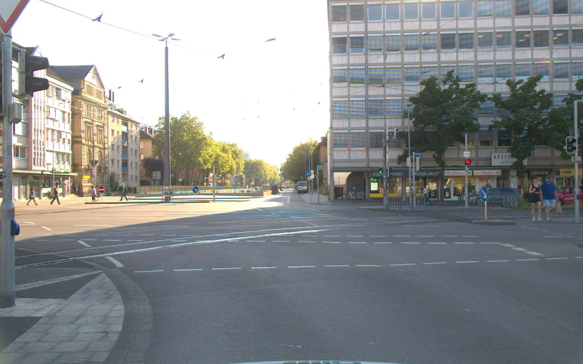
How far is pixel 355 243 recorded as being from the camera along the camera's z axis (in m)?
13.0

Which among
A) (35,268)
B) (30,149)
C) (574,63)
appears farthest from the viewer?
(30,149)

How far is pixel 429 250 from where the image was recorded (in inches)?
460

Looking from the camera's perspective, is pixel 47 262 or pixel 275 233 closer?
pixel 47 262

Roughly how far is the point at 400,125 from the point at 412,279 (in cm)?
4251

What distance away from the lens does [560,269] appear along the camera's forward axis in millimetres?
8906

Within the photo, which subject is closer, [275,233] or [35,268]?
[35,268]

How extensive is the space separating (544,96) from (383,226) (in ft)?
103

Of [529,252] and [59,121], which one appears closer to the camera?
[529,252]

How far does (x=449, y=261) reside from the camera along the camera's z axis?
33.2ft

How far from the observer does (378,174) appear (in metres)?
47.9

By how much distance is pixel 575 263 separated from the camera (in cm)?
968

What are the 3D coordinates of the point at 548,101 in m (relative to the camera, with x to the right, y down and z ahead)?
(21.69, -6.40, 42.23)

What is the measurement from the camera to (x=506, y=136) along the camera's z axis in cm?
4843

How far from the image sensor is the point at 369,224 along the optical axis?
18818mm

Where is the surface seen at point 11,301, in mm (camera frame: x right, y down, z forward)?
(-3511, 1441, 6038)

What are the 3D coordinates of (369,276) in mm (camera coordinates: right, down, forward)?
(1257, 1589, 8416)

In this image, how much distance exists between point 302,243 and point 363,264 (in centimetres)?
333

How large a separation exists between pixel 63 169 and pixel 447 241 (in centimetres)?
6896

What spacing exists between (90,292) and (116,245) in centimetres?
593

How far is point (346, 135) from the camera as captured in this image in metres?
49.7

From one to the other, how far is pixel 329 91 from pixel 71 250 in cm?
4035

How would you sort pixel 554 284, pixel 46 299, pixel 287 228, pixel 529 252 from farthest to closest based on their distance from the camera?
pixel 287 228, pixel 529 252, pixel 554 284, pixel 46 299
